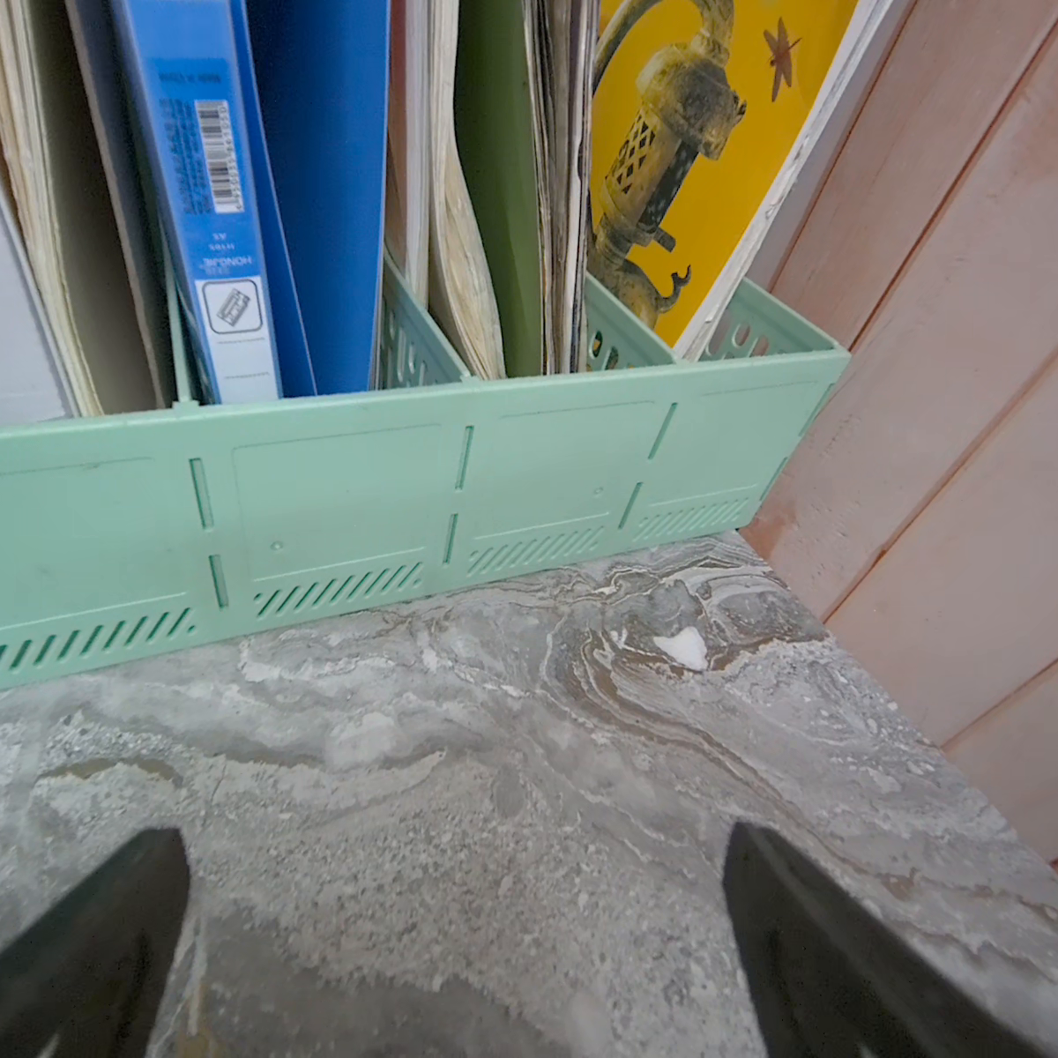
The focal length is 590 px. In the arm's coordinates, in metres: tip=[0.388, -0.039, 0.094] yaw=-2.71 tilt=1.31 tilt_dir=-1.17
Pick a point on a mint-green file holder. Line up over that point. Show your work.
Mint-green file holder: pixel (288, 511)
Going straight down, the gripper lands at: (426, 1003)
Offset right in the image ≈ -0.052 m
Offset up in the image ≈ 0.100 m
Image right, in the arm's axes = (cos(yaw), sin(yaw)) = (cos(-2.71), sin(-2.71)) = (-0.908, -0.418)
Image up, in the arm's axes = (-sin(yaw), cos(yaw)) = (0.418, -0.908)
Move = offset right × image right + offset up × image up = -0.052 × (-0.908, -0.418) + 0.100 × (0.418, -0.908) = (0.089, -0.069) m
Goal = tip + move = (0.388, -0.039) + (0.089, -0.069) = (0.477, -0.108) m
Distance to move = √(0.089² + (-0.069)²) = 0.113 m
Already lined up (within 0.02 m)? 0.113 ≥ 0.02, so no
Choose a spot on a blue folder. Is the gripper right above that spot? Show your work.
Blue folder: pixel (234, 182)
Going straight down, the gripper lands at: (426, 1003)
Offset right in the image ≈ -0.060 m
Offset up in the image ≈ 0.113 m
Image right, in the arm's axes = (cos(yaw), sin(yaw)) = (cos(-2.71), sin(-2.71)) = (-0.908, -0.418)
Image up, in the arm's axes = (-sin(yaw), cos(yaw)) = (0.418, -0.908)
Move = offset right × image right + offset up × image up = -0.060 × (-0.908, -0.418) + 0.113 × (0.418, -0.908) = (0.102, -0.078) m
Goal = tip + move = (0.388, -0.039) + (0.102, -0.078) = (0.490, -0.117) m
Distance to move = √(0.102² + (-0.078)²) = 0.128 m
Lined up (within 0.02 m)? 0.128 ≥ 0.02, so no
